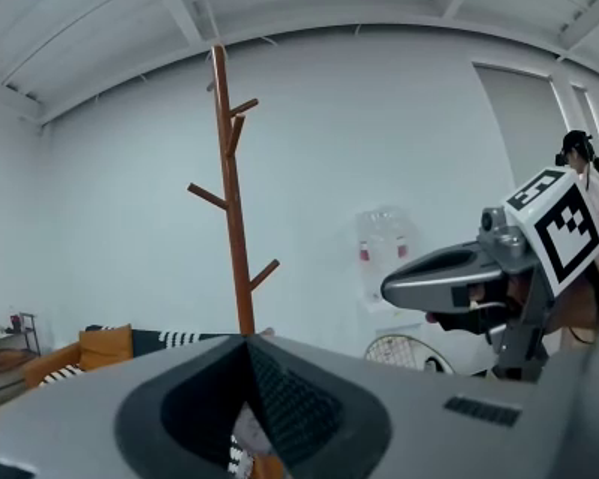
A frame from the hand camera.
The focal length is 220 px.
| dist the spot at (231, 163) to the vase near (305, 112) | not in this picture |
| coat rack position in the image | (234, 219) |
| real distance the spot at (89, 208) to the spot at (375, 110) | 2.35 m |
